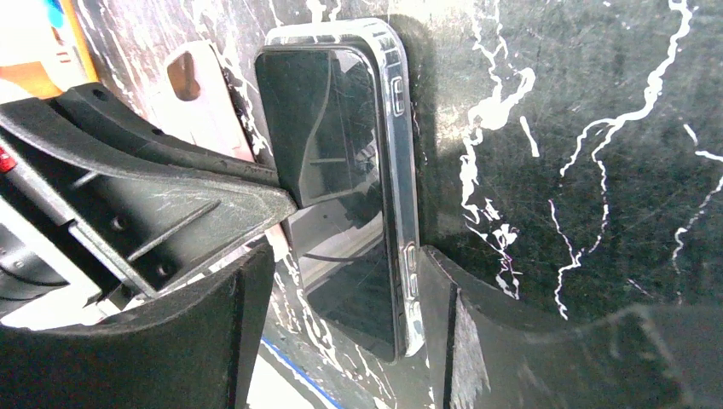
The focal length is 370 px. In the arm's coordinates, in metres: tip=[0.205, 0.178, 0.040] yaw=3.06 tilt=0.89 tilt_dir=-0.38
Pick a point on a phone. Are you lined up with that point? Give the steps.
Phone: at (332, 76)
Where the gripper would land if lowered straight down: (361, 240)
Gap right in the image: about -0.015 m
Gap up in the image: about 0.064 m
Image right, in the arm's axes = (cos(yaw), sin(yaw)) = (cos(3.06), sin(3.06)) = (-0.997, 0.082)
Image up, in the arm's axes = (-sin(yaw), cos(yaw)) = (-0.082, -0.997)
Move = gap right * image right + gap up * image up = -0.015 * (-0.997, 0.082) + 0.064 * (-0.082, -0.997) = (0.010, -0.065) m
Target = tip + move = (0.205, 0.178) + (0.010, -0.065) = (0.215, 0.113) m
Length of the move = sqrt(0.010^2 + (-0.065)^2) = 0.066 m
Lined up (within 0.02 m)? 0.066 >= 0.02, so no
